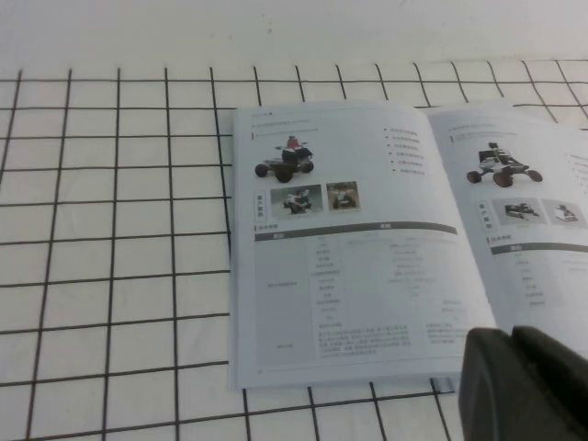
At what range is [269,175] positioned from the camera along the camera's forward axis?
0.519m

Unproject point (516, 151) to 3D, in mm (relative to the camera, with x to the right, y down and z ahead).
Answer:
(235, -80, 581)

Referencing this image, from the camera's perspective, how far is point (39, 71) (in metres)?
0.575

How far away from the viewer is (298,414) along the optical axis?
405 millimetres

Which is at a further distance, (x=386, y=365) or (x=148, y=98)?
(x=148, y=98)

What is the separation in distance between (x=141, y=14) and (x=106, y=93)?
8.7 cm

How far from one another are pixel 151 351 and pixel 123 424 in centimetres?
5.5

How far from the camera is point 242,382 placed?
1.360 feet

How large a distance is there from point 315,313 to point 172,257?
13.1cm

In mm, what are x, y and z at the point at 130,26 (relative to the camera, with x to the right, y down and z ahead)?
(-160, -202, 558)

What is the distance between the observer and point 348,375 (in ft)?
1.368

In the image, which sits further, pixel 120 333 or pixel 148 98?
pixel 148 98

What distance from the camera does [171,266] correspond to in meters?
0.464

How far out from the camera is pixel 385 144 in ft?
1.780

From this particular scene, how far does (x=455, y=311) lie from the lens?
44.7 centimetres

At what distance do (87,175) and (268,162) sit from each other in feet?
0.543

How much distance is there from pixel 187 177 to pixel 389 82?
274 mm

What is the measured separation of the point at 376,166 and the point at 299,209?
0.089 m

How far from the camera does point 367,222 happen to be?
48.5cm

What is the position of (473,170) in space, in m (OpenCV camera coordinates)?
(0.183, -0.058, 0.559)
